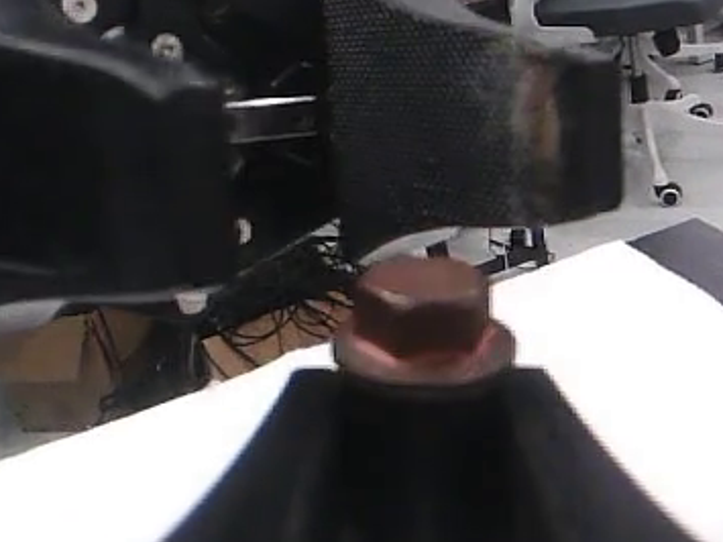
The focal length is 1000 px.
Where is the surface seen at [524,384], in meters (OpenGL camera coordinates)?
(0.018, -0.013, -0.112)

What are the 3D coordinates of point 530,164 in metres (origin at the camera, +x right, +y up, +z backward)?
(0.023, 0.015, -0.136)

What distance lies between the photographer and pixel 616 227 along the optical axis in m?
2.461

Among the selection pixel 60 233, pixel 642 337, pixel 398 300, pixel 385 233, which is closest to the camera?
pixel 398 300

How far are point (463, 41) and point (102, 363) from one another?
6.699ft

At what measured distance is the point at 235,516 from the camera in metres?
0.087

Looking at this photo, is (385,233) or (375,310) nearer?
(375,310)

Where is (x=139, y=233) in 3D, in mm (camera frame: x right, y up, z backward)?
(-25, 4, -114)

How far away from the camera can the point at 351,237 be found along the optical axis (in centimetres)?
18.1

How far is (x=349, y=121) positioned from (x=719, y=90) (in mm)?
3236

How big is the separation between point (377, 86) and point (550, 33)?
2469 millimetres

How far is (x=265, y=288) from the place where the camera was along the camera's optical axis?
6.849ft

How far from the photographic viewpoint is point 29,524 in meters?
0.666

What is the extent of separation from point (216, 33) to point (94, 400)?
2039 mm

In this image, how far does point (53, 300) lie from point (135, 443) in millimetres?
612

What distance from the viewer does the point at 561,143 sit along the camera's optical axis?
0.429 feet

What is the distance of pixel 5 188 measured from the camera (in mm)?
146

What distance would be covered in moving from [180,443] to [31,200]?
58.9 cm

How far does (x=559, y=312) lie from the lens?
0.739m

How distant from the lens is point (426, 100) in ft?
0.503

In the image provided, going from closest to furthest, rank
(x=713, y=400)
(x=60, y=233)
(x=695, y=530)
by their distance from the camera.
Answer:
(x=60, y=233), (x=695, y=530), (x=713, y=400)

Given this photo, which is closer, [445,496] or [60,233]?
[445,496]

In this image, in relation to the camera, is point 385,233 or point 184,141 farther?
point 385,233
